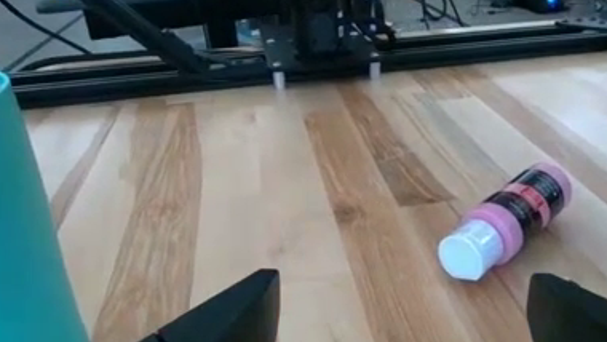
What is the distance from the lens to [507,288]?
10.23 inches

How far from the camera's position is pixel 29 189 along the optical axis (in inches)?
7.73

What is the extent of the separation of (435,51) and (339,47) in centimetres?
11.3

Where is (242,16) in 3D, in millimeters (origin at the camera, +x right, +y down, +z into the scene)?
(-97, -250, 876)

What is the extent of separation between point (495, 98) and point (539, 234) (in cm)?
23.7

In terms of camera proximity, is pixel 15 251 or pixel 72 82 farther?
pixel 72 82

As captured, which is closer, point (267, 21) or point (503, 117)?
point (503, 117)

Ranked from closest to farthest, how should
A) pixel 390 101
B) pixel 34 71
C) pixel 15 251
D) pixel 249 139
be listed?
pixel 15 251 < pixel 249 139 < pixel 390 101 < pixel 34 71

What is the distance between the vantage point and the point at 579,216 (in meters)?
0.310

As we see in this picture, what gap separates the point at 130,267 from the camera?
0.309 meters

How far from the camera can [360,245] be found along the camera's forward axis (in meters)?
0.306

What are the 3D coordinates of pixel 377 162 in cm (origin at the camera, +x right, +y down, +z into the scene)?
(5.8, -0.7, 40.2)

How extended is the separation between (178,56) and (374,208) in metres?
0.323

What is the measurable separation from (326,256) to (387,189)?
0.086 metres

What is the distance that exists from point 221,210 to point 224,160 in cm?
7.8

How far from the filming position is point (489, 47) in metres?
0.610

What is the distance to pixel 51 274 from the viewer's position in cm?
21.2

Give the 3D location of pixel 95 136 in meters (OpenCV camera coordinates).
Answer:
(-0.188, -0.030, 0.495)

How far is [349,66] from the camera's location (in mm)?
582

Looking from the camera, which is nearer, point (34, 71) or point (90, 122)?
point (90, 122)

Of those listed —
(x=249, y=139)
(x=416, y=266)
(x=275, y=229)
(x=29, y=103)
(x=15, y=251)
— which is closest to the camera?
(x=15, y=251)

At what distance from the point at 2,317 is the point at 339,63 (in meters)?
0.448

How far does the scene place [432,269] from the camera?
0.917 ft
